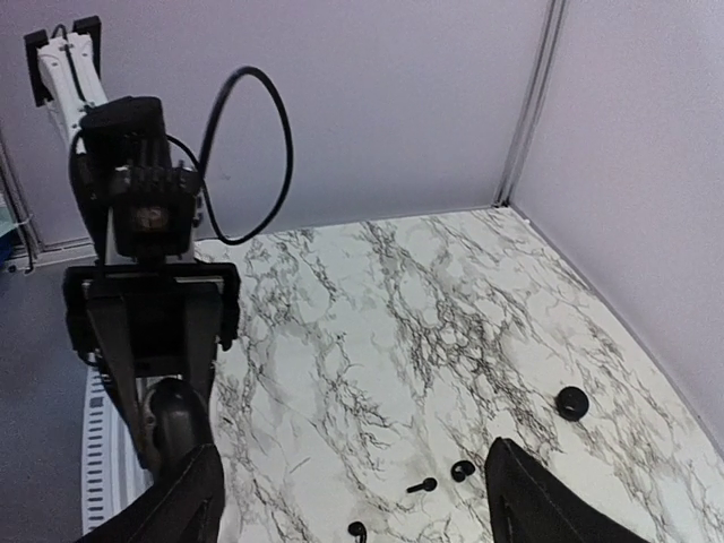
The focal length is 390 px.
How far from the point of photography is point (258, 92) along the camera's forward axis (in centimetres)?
57.7

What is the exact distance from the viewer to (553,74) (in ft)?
2.20

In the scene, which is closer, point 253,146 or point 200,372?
point 200,372

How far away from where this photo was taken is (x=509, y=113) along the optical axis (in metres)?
0.76

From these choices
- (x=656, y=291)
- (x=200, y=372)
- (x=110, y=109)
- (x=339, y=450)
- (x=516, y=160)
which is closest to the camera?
(x=200, y=372)

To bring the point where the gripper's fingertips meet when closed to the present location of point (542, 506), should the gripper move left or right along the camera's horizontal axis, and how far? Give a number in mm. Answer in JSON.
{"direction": "right", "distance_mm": 37}

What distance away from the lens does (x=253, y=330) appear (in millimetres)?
509

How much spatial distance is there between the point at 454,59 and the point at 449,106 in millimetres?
98

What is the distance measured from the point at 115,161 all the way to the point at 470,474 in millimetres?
434

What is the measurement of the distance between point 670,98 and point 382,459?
683 mm

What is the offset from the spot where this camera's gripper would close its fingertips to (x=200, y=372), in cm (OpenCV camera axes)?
(-7.1, -0.4, 7.2)

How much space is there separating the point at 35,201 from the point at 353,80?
609mm

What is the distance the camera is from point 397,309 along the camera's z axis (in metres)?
0.56

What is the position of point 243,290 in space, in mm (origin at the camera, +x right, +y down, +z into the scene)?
(-161, 32, 563)

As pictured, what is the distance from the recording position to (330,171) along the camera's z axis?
2.356 ft

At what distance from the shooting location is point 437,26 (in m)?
0.59

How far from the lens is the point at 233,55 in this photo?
525mm

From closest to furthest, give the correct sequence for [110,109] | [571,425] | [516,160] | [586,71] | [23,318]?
1. [110,109]
2. [571,425]
3. [23,318]
4. [586,71]
5. [516,160]

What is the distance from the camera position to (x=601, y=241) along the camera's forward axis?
2.104ft

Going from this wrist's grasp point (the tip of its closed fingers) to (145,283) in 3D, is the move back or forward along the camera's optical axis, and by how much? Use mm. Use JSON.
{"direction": "forward", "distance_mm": 88}

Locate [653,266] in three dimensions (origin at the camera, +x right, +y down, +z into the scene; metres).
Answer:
(0.519, -0.004, 0.535)

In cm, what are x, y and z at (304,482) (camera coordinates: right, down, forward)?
(-4.9, 22.2, 36.2)

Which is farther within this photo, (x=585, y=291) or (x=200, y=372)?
(x=585, y=291)

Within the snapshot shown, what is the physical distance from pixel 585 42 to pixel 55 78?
83.9 centimetres

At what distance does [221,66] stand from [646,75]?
0.70 metres

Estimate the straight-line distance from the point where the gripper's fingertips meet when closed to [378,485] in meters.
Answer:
0.32

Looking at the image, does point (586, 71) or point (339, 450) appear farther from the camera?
point (586, 71)
